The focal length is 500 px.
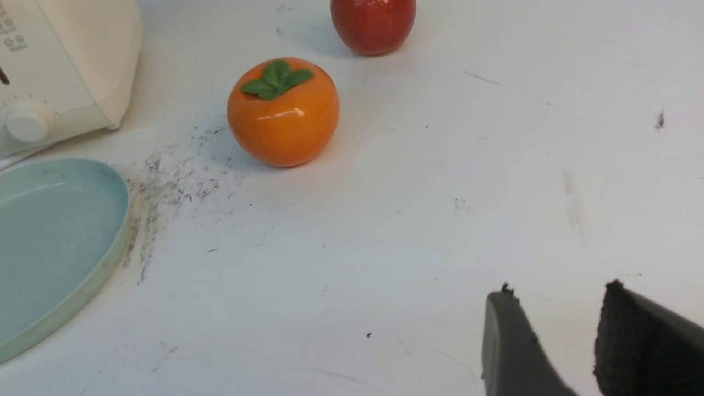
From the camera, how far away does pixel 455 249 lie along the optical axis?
0.968ft

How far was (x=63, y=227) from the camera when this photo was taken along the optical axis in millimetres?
367

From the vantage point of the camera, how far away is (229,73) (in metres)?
0.515

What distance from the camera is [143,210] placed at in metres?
0.376

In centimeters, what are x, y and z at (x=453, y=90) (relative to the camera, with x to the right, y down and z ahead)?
(7.6, -9.8, 42.0)

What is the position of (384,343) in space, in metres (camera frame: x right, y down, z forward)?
(0.011, 0.071, 0.259)

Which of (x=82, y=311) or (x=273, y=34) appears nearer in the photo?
(x=82, y=311)

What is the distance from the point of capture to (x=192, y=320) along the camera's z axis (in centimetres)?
29.3

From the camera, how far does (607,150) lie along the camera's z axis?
13.13 inches

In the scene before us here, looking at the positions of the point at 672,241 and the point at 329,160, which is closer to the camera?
the point at 672,241

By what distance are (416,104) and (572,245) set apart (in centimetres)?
18.6

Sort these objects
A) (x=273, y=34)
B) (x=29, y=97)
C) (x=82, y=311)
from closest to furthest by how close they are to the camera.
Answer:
(x=82, y=311) < (x=29, y=97) < (x=273, y=34)

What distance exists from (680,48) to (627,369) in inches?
16.06

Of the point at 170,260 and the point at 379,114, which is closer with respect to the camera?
the point at 170,260

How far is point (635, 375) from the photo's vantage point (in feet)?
0.303

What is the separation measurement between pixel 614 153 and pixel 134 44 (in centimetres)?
47.5

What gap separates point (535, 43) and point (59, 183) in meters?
0.424

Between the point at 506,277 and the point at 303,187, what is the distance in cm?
16.0

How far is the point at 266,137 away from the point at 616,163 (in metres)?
0.232

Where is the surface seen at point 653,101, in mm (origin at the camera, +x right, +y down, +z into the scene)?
(209, -77, 362)

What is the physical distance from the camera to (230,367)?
0.872 ft

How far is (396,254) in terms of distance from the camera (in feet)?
0.986

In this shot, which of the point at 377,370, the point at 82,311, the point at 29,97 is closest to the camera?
the point at 377,370
